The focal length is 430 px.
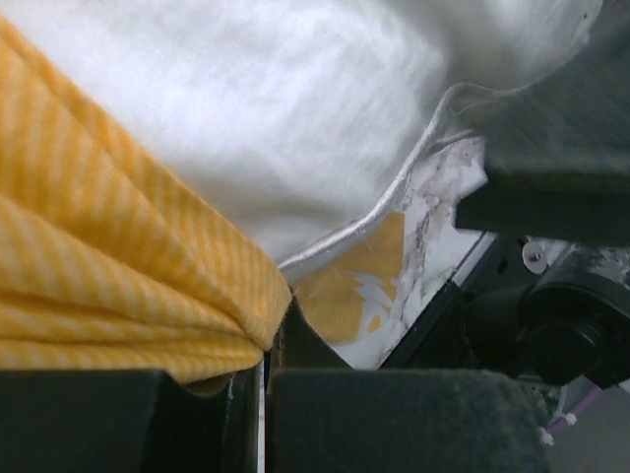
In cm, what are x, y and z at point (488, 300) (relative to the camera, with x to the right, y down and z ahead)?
(13.0, 4.8, 32.7)

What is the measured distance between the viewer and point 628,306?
8.93 inches

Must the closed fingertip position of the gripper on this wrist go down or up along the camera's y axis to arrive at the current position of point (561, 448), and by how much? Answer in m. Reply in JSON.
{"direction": "down", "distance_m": 0.157}

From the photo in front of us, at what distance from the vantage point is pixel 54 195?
6.0 centimetres

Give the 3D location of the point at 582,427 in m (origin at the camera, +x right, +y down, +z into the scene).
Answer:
(0.231, 0.165, 0.376)

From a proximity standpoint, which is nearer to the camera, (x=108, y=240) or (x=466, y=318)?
(x=108, y=240)

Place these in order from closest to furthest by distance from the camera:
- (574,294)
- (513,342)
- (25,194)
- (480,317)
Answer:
(25,194) < (574,294) < (513,342) < (480,317)

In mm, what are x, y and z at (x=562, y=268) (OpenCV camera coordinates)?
(145, 19, 256)

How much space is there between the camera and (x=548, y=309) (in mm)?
255

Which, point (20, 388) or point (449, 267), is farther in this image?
point (449, 267)

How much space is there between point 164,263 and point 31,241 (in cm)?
2.0

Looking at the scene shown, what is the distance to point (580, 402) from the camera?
15.05 inches

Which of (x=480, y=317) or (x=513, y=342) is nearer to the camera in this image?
(x=513, y=342)

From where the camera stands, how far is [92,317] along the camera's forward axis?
0.062 m

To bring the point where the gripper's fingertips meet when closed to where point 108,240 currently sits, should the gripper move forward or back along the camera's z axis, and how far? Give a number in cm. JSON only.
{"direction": "back", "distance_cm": 8.3}

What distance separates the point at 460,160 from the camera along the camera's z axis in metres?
0.398

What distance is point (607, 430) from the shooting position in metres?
0.385

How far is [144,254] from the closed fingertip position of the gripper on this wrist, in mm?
83

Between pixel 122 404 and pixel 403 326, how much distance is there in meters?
0.317

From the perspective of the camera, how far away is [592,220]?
160mm

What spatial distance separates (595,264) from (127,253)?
0.851 ft

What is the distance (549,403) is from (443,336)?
12.1 centimetres

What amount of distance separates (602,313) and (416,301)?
0.132 meters

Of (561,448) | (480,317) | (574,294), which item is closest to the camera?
(574,294)

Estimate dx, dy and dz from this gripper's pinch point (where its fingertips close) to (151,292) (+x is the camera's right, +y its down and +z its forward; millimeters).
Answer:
(-10, -12, -83)

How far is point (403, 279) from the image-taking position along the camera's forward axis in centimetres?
34.1
